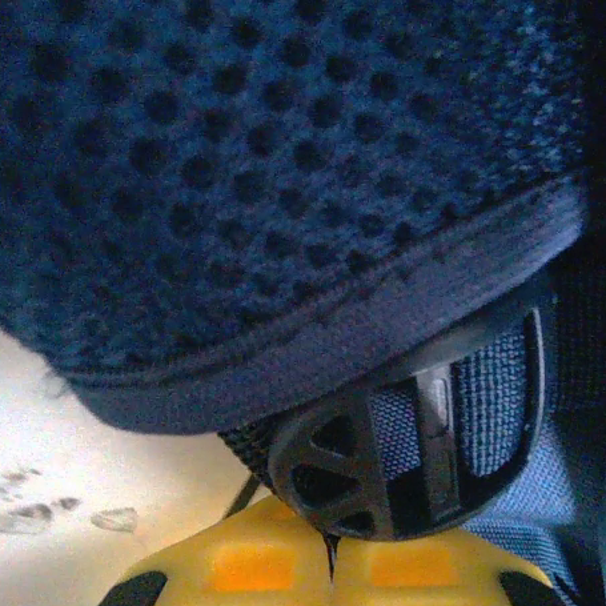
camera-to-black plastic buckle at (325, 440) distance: 6.3cm
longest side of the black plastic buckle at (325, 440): 3.5cm
